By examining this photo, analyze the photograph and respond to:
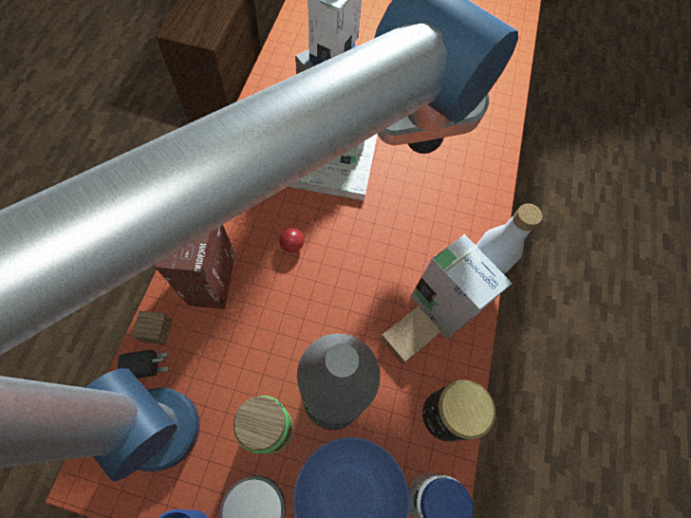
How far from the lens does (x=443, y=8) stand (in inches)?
14.06

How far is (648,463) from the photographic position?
1.355 m

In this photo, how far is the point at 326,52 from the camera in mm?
655

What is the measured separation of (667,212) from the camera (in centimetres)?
172.2

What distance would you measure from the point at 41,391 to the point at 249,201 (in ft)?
0.768

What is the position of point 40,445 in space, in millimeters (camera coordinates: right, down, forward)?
(-235, 144, 336)

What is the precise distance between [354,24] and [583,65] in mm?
1787

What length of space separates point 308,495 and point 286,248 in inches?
14.72

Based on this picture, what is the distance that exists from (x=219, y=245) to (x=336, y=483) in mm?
383

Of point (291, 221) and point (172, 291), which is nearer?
point (172, 291)

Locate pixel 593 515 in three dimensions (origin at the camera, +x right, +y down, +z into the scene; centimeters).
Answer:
(70.9, 73.4, 128.9)

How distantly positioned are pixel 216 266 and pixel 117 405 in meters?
0.250

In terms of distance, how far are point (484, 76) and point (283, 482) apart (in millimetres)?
573

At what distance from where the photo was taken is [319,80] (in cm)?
30.5

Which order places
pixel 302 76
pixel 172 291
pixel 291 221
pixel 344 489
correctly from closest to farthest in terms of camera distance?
pixel 302 76 < pixel 344 489 < pixel 172 291 < pixel 291 221

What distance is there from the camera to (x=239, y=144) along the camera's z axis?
0.269m

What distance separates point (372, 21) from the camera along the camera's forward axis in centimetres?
101.8

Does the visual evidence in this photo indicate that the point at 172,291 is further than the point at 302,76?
Yes

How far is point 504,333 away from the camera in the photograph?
4.900 feet

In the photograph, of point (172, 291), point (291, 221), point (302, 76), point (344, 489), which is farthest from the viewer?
point (291, 221)

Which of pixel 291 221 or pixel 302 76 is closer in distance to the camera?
pixel 302 76

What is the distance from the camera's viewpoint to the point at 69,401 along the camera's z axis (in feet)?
1.224

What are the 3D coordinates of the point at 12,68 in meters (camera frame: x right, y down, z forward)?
(-1.394, -0.798, 1.839)
